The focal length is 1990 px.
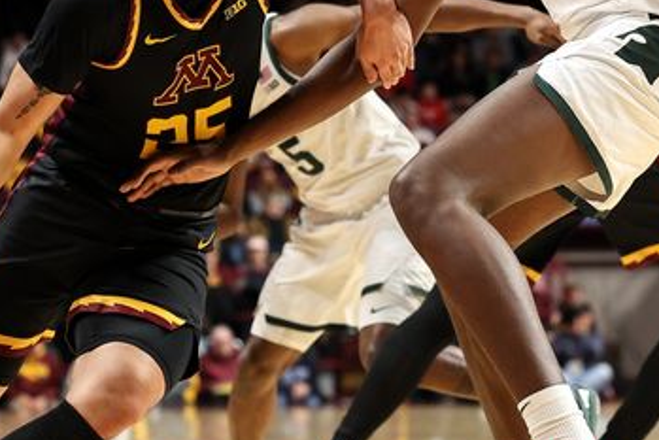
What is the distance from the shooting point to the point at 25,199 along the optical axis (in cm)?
495

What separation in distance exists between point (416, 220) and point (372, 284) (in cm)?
261

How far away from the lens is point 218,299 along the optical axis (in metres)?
14.3

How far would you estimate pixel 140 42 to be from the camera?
15.4ft

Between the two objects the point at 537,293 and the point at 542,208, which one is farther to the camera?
the point at 537,293

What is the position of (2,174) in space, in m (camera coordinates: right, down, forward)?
(-0.76, -0.11, 4.69)

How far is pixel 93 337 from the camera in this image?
468 cm

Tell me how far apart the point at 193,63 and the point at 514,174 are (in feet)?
3.26

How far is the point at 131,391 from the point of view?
4.51 meters

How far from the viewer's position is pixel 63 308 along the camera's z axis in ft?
16.2

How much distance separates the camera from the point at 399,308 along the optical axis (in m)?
6.67

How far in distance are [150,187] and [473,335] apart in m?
0.91

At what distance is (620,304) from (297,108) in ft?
39.4

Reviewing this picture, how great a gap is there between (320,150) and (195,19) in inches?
80.0

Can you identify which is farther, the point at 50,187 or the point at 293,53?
the point at 293,53

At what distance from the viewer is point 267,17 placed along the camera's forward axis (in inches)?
219

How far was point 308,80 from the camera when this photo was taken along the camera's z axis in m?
4.80

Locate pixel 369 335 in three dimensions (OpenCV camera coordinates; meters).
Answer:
(0.13, 0.39, 6.70)

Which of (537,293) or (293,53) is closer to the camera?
(293,53)

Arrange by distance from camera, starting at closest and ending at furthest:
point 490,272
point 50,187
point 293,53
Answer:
point 490,272 → point 50,187 → point 293,53

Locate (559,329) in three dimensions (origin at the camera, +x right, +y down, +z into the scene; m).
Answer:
(1.72, 0.82, 14.84)

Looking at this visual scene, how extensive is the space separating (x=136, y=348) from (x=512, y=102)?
107cm

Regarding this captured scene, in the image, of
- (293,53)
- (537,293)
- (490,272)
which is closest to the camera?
(490,272)
